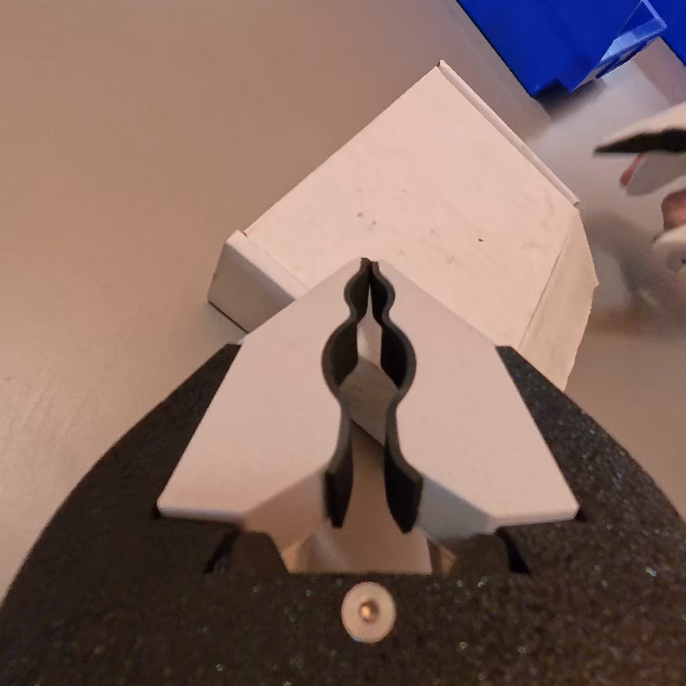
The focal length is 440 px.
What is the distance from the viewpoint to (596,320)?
28.4 centimetres

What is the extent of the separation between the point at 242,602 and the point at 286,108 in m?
0.234

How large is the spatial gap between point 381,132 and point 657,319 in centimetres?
27.2

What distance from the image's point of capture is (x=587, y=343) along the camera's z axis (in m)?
0.273

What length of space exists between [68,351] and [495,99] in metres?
0.324

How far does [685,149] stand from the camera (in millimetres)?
217

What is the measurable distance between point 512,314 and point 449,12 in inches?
11.51

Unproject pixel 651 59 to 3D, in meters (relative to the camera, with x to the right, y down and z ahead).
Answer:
(0.382, -0.350, 0.493)

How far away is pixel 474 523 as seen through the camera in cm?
6.6

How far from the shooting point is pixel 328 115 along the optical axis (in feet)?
0.785

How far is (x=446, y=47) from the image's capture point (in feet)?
1.017

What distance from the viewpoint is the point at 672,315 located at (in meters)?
0.326

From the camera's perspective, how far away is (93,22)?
19.7cm

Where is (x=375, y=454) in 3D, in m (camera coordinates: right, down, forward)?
(0.015, 0.047, 0.191)

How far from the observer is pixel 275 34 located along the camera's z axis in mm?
241

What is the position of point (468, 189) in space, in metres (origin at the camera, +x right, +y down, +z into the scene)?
(0.056, -0.068, 0.187)

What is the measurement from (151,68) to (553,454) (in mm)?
232

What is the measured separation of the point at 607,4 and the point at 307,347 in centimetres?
33.4
